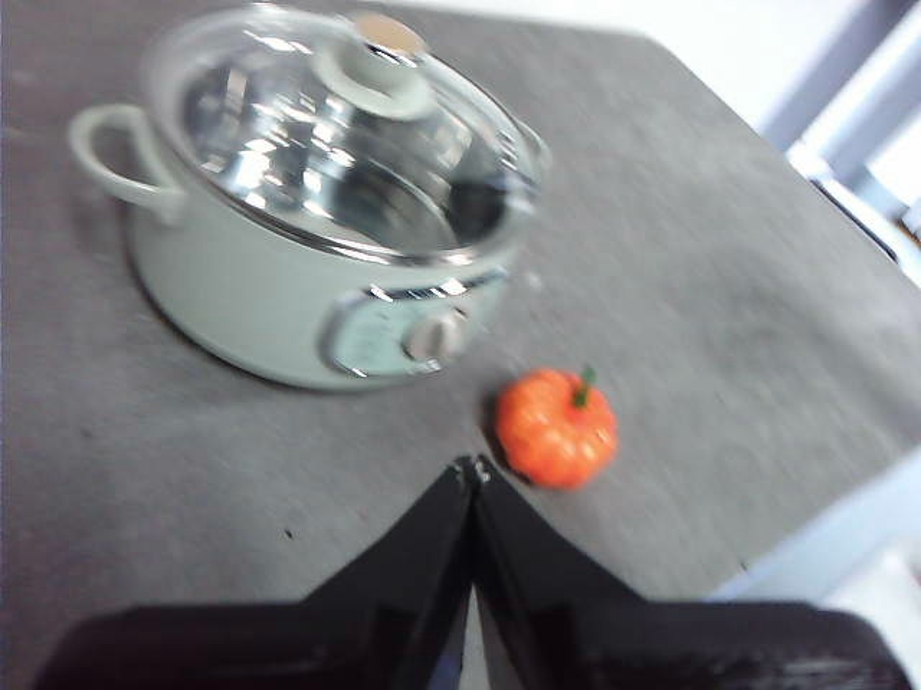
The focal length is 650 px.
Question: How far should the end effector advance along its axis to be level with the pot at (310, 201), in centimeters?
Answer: 41

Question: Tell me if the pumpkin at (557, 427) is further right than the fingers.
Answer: yep

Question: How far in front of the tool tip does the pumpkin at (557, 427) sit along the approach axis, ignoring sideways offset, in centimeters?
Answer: 27

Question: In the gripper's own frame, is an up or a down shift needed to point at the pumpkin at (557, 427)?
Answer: down

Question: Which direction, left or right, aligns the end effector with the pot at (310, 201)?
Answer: left

